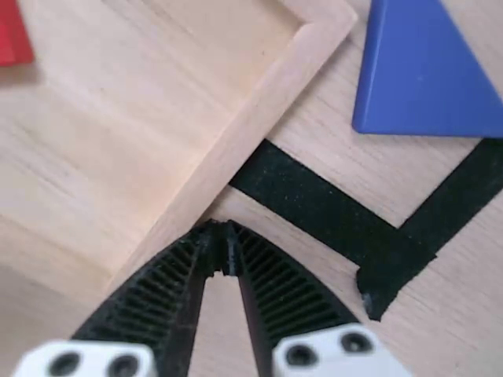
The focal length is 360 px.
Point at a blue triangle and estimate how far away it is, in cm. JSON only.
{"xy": [423, 86], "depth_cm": 9.5}
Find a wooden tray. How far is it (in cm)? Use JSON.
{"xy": [147, 98], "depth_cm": 10.3}
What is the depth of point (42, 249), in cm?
12.3
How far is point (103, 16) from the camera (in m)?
0.095
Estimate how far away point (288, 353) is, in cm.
7.3
